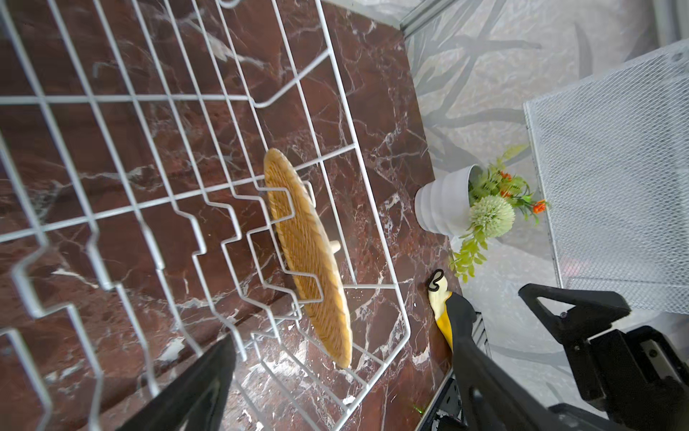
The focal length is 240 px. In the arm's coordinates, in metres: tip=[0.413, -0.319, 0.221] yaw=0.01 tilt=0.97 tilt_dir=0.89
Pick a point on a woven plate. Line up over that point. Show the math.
Woven plate: at (278, 169)
Going straight down, the gripper lands at: (206, 304)
Gap right in the picture ≈ 0.007 m
Gap up in the picture ≈ 0.098 m
Picture right, in the arm's axes = (cos(yaw), sin(yaw)) = (cos(0.01), sin(0.01)) = (1.000, 0.010)
Picture up, in the arm's axes = (-sin(yaw), cos(yaw)) = (-0.010, 1.000)
Move = gap right × picture right + gap up × picture up = 0.007 × (1.000, 0.010) + 0.098 × (-0.010, 1.000) = (0.006, 0.098) m
Target = tip + move = (0.413, -0.319) + (0.006, 0.098) = (0.419, -0.221) m
Length of the move = √(0.006² + 0.098²) = 0.098 m
Lined up to begin with (within 0.02 m)? 0.098 ≥ 0.02, so no
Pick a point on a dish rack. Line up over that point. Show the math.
Dish rack: at (249, 343)
Going straight down, the gripper lands at: (206, 304)
Gap right in the picture ≈ 0.047 m
Gap up in the picture ≈ -0.040 m
Picture right, in the arm's axes = (cos(yaw), sin(yaw)) = (cos(0.01), sin(0.01)) = (1.000, 0.010)
Picture up, in the arm's axes = (-sin(yaw), cos(yaw)) = (-0.010, 1.000)
Move = gap right × picture right + gap up × picture up = 0.047 × (1.000, 0.010) + (-0.040) × (-0.010, 1.000) = (0.047, -0.040) m
Target = tip + move = (0.413, -0.319) + (0.047, -0.040) = (0.460, -0.359) m
Length of the move = √(0.047² + (-0.040)²) = 0.062 m
Lined up to begin with (within 0.02 m)? 0.062 ≥ 0.02, so no
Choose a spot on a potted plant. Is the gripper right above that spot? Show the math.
Potted plant: at (467, 204)
Going straight down, the gripper lands at: (206, 304)
Gap right in the picture ≈ 0.350 m
Gap up in the picture ≈ 0.134 m
Picture right, in the arm's axes = (cos(yaw), sin(yaw)) = (cos(0.01), sin(0.01)) = (1.000, 0.010)
Picture up, in the arm's axes = (-sin(yaw), cos(yaw)) = (-0.010, 1.000)
Move = gap right × picture right + gap up × picture up = 0.350 × (1.000, 0.010) + 0.134 × (-0.010, 1.000) = (0.349, 0.138) m
Target = tip + move = (0.413, -0.319) + (0.349, 0.138) = (0.762, -0.181) m
Length of the move = √(0.349² + 0.138²) = 0.375 m
Lined up (within 0.02 m)? 0.375 ≥ 0.02, so no
